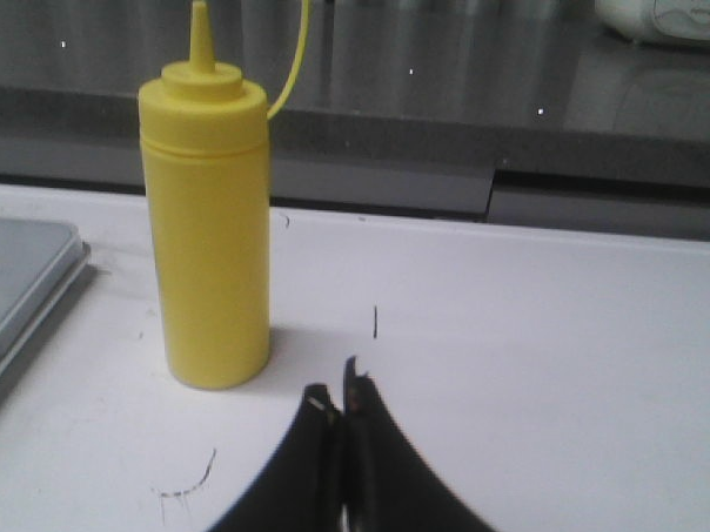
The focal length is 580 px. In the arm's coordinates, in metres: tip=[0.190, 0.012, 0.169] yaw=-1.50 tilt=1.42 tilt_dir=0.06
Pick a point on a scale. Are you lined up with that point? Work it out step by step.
Scale: at (19, 264)
Spot straight below the gripper: below the picture
Offset right in the picture ~ -0.200 m
Offset up in the picture ~ 0.241 m
Picture right, in the arm's axes = (cos(yaw), sin(yaw)) = (cos(-1.50), sin(-1.50)) = (0.071, -0.997)
Picture up, in the arm's axes = (-sin(yaw), cos(yaw)) = (0.997, 0.071)
Move = offset right * picture right + offset up * picture up = -0.200 * (0.071, -0.997) + 0.241 * (0.997, 0.071) = (0.226, 0.217) m
Goal = tip + move = (0.190, 0.012) + (0.226, 0.217) = (0.416, 0.229) m
Length of the move = sqrt(0.226**2 + 0.217**2) = 0.313 m
Lined up (within 0.02 m)? 0.313 >= 0.02, so no
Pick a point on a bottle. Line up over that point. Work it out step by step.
Bottle: at (205, 123)
Spot straight below the gripper: below the picture
Offset right in the picture ~ -0.058 m
Offset up in the picture ~ 0.171 m
Picture right, in the arm's axes = (cos(yaw), sin(yaw)) = (cos(-1.50), sin(-1.50)) = (0.071, -0.997)
Picture up, in the arm's axes = (-sin(yaw), cos(yaw)) = (0.997, 0.071)
Move = offset right * picture right + offset up * picture up = -0.058 * (0.071, -0.997) + 0.171 * (0.997, 0.071) = (0.166, 0.070) m
Goal = tip + move = (0.190, 0.012) + (0.166, 0.070) = (0.356, 0.082) m
Length of the move = sqrt(0.166**2 + 0.070**2) = 0.180 m
Lined up before the move (within 0.02 m)? 0.180 >= 0.02, so no
